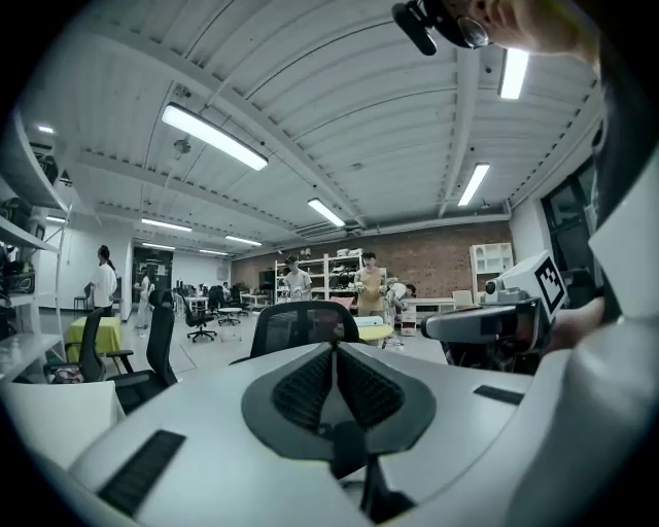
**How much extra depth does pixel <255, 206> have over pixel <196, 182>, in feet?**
3.9

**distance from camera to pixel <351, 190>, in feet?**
9.5

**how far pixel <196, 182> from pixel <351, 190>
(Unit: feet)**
9.7

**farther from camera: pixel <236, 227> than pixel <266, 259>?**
no

